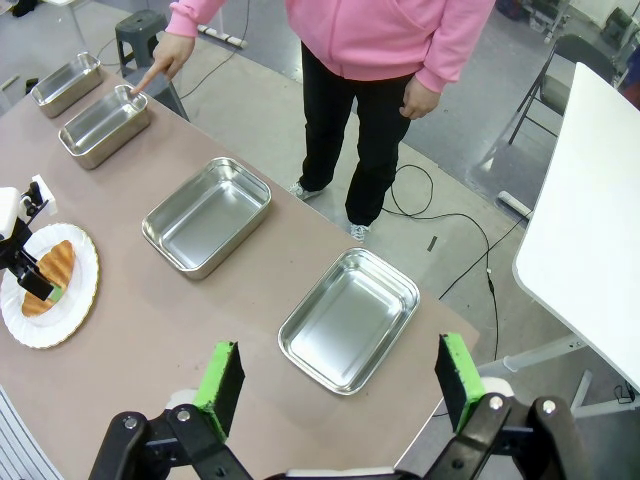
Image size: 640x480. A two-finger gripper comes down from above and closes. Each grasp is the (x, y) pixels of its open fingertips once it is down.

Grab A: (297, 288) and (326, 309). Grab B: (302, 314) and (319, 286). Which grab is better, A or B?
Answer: A

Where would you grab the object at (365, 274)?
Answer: [[315, 270], [340, 291]]

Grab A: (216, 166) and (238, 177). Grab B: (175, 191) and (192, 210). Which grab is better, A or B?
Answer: B

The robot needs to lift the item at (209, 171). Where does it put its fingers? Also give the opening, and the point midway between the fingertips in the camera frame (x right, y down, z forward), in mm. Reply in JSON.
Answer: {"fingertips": [[147, 253], [165, 237]], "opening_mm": 39, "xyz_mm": [-252, -3, 517]}

